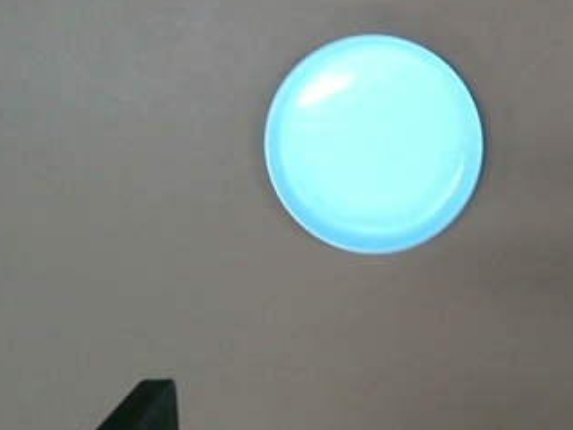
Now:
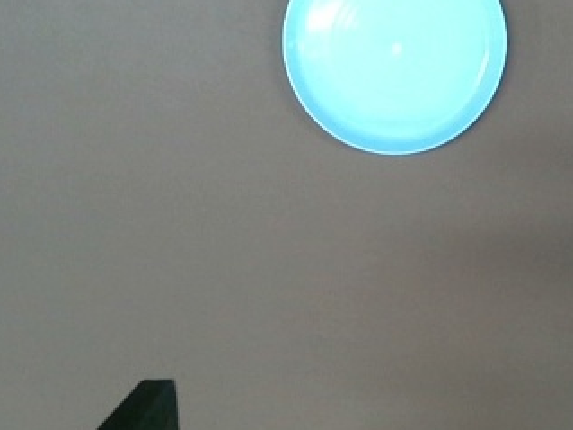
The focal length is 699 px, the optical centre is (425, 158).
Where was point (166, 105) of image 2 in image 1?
[153, 207]
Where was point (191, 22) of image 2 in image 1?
[177, 127]
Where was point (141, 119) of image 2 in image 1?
[129, 222]
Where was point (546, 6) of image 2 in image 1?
[520, 102]
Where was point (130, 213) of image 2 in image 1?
[119, 313]
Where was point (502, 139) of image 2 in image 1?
[481, 231]
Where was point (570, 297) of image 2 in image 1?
[554, 385]
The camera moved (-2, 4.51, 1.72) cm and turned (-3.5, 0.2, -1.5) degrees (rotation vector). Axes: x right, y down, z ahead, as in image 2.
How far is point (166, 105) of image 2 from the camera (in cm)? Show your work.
In image 1: (153, 207)
Lens distortion: small
Corrected for the turn = (153, 207) rotated by (3.5, -0.2, 1.5) degrees = (150, 157)
Parallax in y = 157 - 105 = 52 px
Pixels from centre = 157 - 158 = -1 px
Depth = (focal length * move down - pixels from centre * move ahead) / parallax = (699 * 4.51 - (-1) * 1.72) / 52 = (3152.49 - (-1.72)) / 52 = 3154.21 / 52 = 60.7 cm
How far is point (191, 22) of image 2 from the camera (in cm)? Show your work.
In image 1: (177, 127)
Lens distortion: small
Corrected for the turn = (177, 127) rotated by (3.5, -0.2, 1.5) degrees = (174, 77)
Parallax in y = 77 - 22 = 55 px
Pixels from centre = 77 - 158 = -81 px
Depth = (focal length * move down - pixels from centre * move ahead) / parallax = (699 * 4.51 - (-81) * 1.72) / 55 = (3152.49 - (-139.32)) / 55 = 3291.81 / 55 = 59.9 cm
